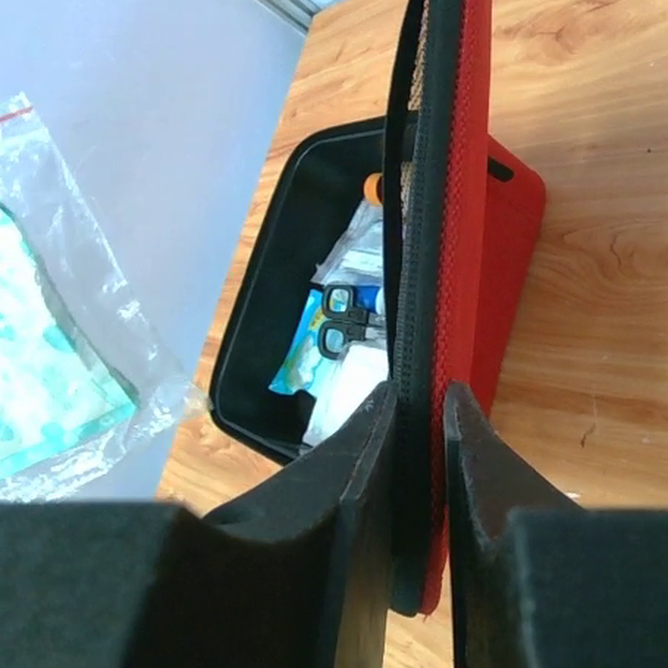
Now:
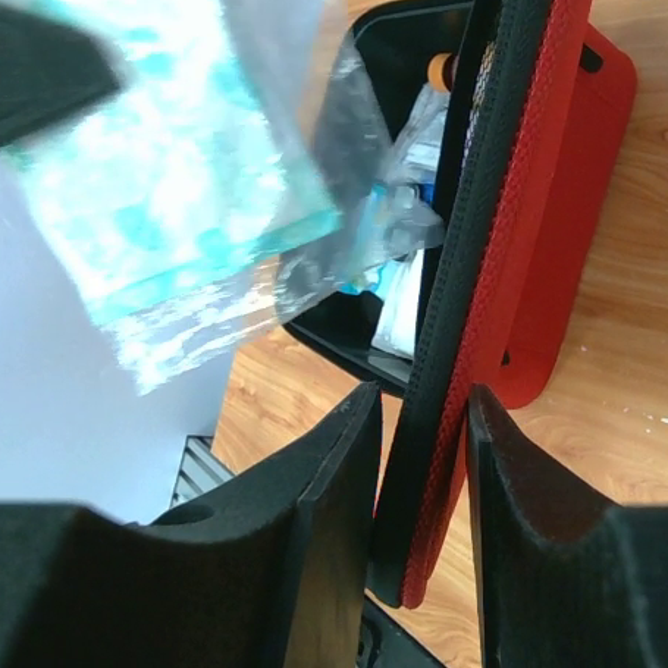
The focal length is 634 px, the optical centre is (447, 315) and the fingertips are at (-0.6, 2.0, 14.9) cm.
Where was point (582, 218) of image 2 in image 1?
[495, 310]
